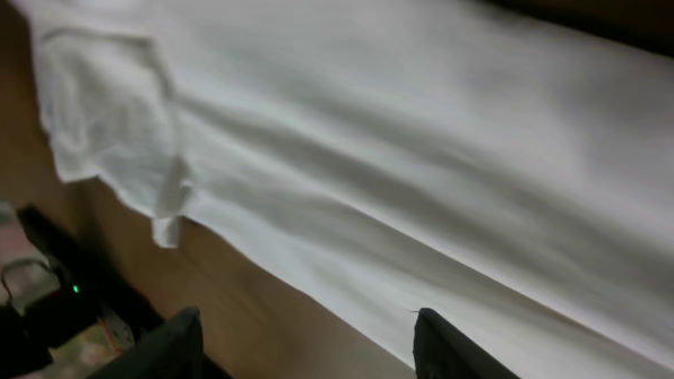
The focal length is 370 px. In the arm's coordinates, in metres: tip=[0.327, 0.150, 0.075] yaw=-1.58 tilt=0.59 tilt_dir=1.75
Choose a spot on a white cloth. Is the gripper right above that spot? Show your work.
White cloth: pixel (414, 145)
Where the gripper would land: (411, 209)
Error right in the picture ~ -0.003 m
Error up in the picture ~ 0.027 m
Picture right, in the arm's axes = (cos(yaw), sin(yaw)) = (cos(-1.58), sin(-1.58)) = (-0.009, -1.000)
Picture up, in the arm's axes = (-sin(yaw), cos(yaw)) = (1.000, -0.009)
Move = error right * picture right + error up * picture up = -0.003 * (-0.009, -1.000) + 0.027 * (1.000, -0.009) = (0.027, 0.003) m
Goal = tip + move = (0.327, 0.150) + (0.027, 0.003) = (0.354, 0.153) m
Distance to move = sqrt(0.027**2 + 0.003**2) = 0.027 m
Lined up (within 0.02 m)? 0.027 >= 0.02, so no
